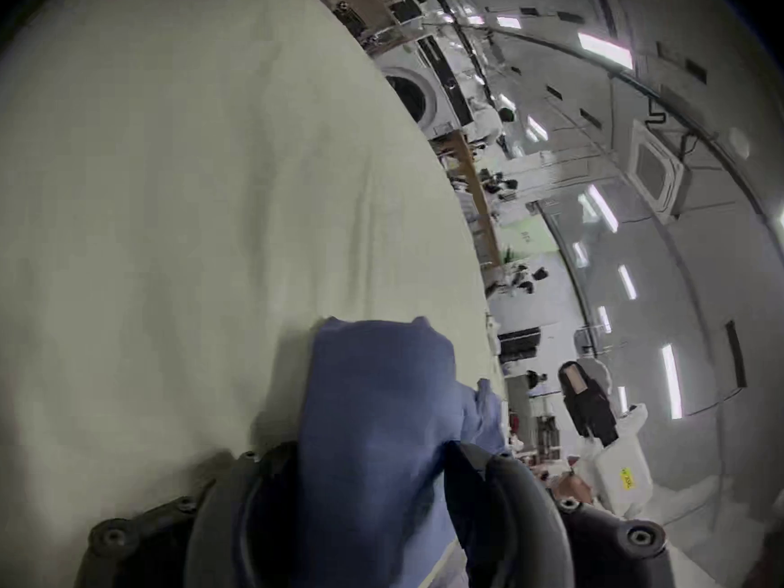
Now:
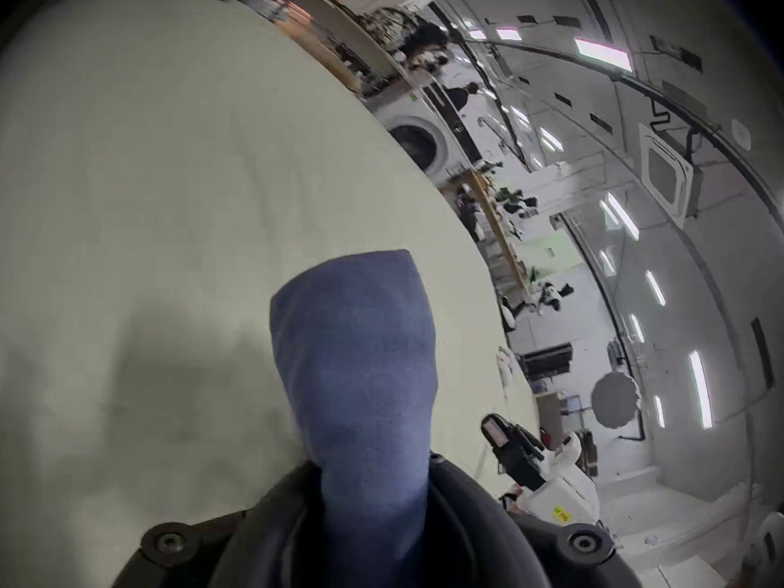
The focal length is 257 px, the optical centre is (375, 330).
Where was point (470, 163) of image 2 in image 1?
[460, 124]
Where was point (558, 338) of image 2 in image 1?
[528, 322]
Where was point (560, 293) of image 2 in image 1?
[534, 277]
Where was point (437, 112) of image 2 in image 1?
[430, 66]
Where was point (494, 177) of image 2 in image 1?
[477, 157]
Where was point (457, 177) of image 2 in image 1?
[444, 137]
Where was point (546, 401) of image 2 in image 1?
[514, 383]
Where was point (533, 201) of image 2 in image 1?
[514, 184]
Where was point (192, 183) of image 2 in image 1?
out of view
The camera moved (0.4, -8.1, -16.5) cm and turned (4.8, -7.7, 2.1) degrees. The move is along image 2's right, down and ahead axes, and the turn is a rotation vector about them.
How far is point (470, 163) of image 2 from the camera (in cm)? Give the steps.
Match in image 1: (460, 124)
Lens distortion: too large to triangulate
Estimated depth ~ 126.3 cm
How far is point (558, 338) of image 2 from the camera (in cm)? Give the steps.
Match in image 1: (528, 322)
Lens distortion: too large to triangulate
Estimated depth ~ 422.6 cm
